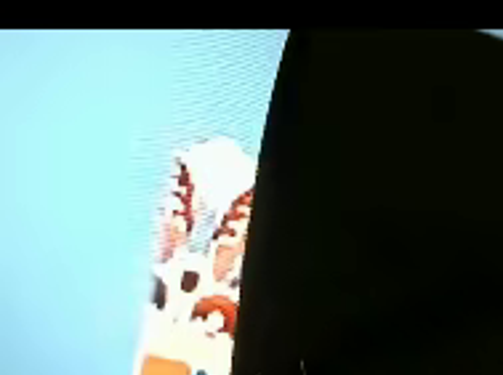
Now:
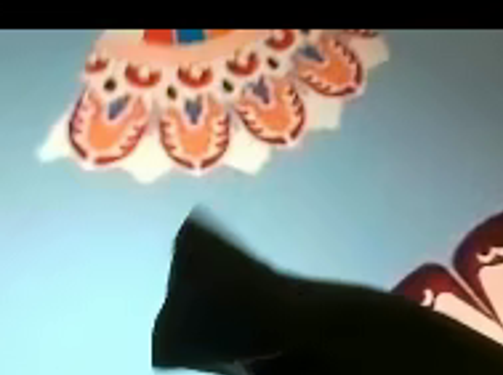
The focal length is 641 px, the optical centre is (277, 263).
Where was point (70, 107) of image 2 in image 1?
out of view
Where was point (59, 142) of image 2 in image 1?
out of view
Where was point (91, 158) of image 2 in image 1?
out of view
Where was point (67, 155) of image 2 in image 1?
out of view
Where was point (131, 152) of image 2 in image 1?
out of view
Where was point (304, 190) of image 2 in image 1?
out of view
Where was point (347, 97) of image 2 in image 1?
out of view
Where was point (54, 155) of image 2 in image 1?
out of view
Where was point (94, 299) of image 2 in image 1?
out of view
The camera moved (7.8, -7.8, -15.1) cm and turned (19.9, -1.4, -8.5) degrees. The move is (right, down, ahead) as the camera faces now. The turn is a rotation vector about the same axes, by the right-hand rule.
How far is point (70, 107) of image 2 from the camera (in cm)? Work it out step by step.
Match in image 1: out of view, so can't triangulate
Depth: about 43.1 cm
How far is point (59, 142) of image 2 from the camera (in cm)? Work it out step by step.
Match in image 1: out of view, so can't triangulate
Depth: about 42.3 cm
